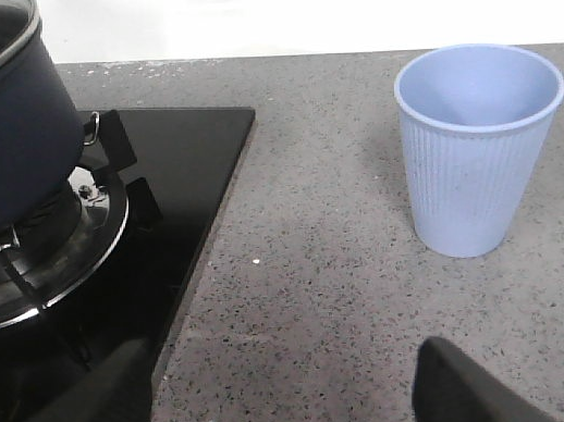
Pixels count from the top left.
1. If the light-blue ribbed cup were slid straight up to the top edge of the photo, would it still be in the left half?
no
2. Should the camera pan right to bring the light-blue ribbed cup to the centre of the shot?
yes
